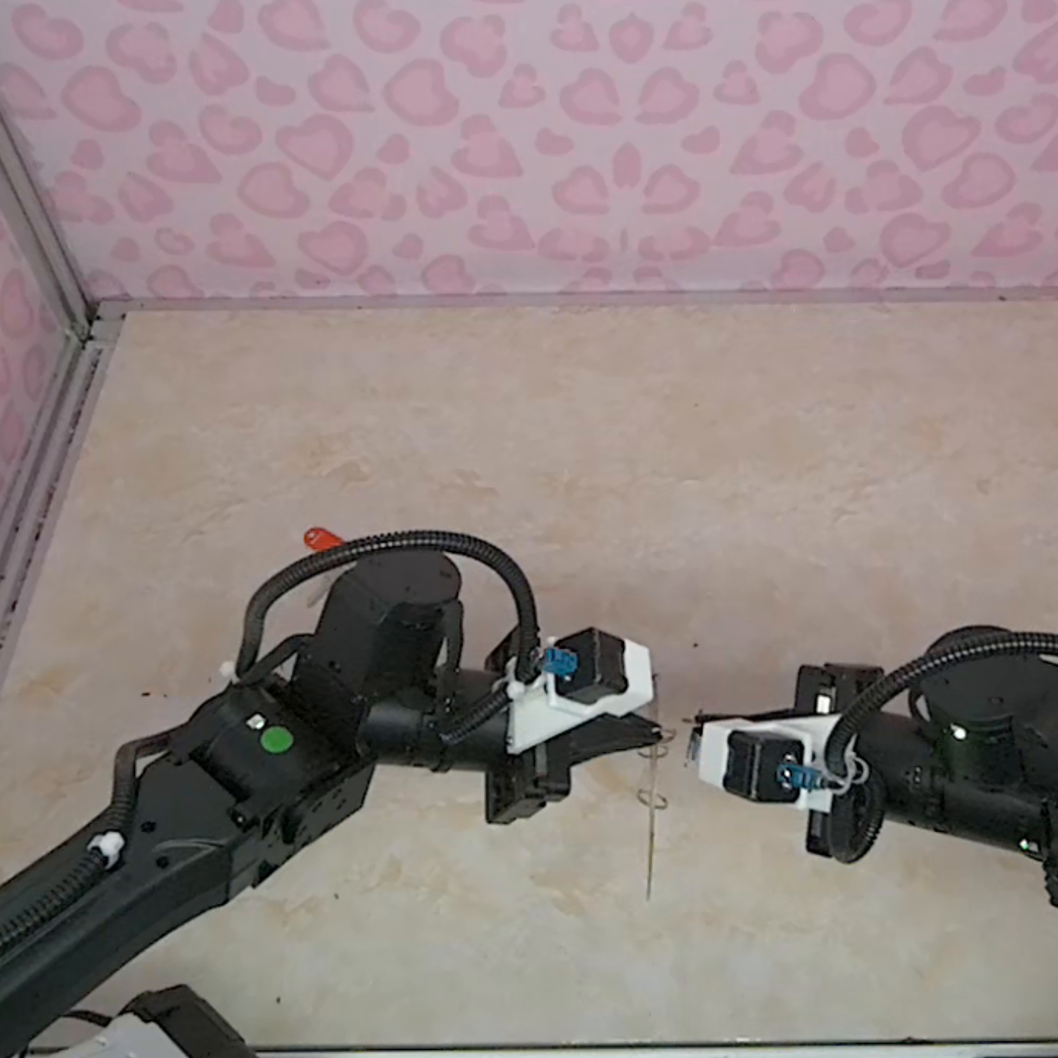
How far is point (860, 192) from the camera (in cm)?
116.5
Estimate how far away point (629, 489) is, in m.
1.076
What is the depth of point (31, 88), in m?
1.055
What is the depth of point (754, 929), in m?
0.830
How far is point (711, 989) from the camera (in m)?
0.807
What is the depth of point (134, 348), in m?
1.201
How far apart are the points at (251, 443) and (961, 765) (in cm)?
76.5
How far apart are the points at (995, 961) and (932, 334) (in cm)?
61.3
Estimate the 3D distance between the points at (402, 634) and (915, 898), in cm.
49.9
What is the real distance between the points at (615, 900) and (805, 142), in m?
0.703
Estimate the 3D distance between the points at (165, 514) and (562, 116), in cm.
52.6
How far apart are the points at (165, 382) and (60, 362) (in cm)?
15.3
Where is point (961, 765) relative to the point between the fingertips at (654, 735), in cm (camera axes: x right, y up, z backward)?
13.9, 2.8, 14.3
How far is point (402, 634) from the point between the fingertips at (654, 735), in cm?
20.5
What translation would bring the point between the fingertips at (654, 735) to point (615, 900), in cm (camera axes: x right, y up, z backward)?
-1.7, -16.3, -14.4
